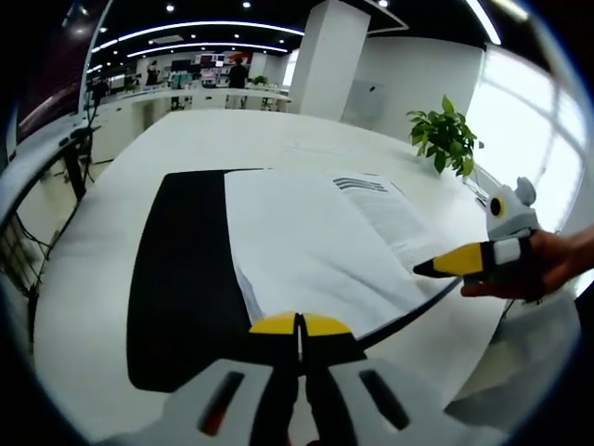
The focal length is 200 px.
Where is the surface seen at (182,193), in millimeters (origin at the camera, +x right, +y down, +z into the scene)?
(-171, -43, 247)

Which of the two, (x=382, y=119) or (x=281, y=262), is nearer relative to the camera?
(x=281, y=262)

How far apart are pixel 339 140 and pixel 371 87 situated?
299.4cm

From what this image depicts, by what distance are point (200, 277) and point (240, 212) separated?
0.10 metres

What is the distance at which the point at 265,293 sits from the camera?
6.39 inches

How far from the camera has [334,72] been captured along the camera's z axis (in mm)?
2203

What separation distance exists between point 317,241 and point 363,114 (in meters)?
3.48

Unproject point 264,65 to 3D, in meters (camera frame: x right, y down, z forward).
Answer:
(-1.246, -5.696, 5.309)

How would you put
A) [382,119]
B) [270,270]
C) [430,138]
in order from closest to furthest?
1. [270,270]
2. [430,138]
3. [382,119]

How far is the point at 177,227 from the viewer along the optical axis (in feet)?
0.65

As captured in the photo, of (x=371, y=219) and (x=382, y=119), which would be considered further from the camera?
(x=382, y=119)

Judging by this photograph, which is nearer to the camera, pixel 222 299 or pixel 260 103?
pixel 222 299

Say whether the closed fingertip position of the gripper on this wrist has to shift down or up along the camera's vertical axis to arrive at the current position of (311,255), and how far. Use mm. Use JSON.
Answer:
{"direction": "up", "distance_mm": 24}

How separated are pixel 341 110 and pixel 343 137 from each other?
250.9 centimetres

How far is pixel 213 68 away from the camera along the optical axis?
328.4 centimetres

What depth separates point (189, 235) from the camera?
194 millimetres

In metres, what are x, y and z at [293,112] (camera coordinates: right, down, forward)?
(-0.086, -1.673, 2.644)

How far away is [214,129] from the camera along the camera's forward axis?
0.51 meters

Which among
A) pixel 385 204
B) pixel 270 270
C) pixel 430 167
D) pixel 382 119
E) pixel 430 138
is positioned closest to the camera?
pixel 270 270

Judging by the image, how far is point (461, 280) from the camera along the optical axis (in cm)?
22.6

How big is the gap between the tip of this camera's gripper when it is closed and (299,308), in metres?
0.04

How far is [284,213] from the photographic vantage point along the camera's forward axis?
25.5 centimetres

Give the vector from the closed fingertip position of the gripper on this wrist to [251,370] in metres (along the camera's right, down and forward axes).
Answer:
(-0.019, -0.009, -0.065)

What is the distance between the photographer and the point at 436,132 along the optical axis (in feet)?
2.08

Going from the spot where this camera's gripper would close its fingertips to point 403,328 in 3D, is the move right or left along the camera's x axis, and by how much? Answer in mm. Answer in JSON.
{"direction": "right", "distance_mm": 102}

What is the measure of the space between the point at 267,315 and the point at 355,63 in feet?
10.89

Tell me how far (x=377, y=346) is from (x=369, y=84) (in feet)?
12.17
